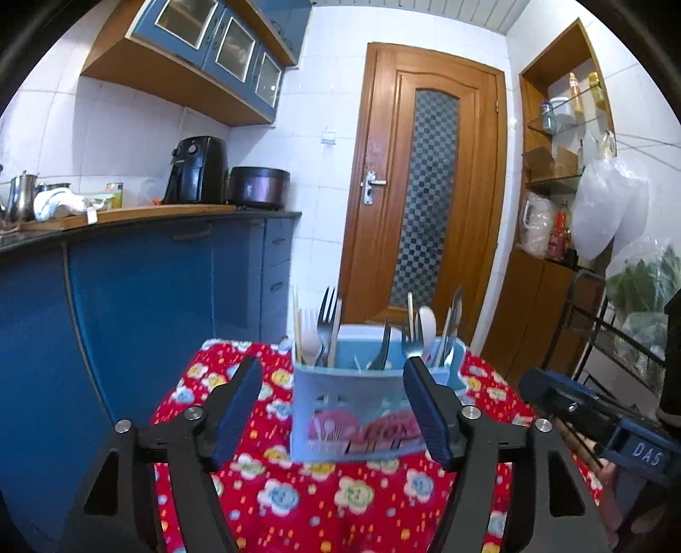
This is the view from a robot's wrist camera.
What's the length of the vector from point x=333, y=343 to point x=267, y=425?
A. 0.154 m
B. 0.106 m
A
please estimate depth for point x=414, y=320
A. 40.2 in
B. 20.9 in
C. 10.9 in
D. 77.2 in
C
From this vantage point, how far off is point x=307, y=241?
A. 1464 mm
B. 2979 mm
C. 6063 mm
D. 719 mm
A
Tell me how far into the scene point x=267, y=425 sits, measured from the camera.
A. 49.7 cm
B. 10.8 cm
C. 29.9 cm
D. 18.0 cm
C
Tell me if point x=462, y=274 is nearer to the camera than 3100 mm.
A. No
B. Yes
B
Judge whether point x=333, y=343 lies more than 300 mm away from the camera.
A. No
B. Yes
A
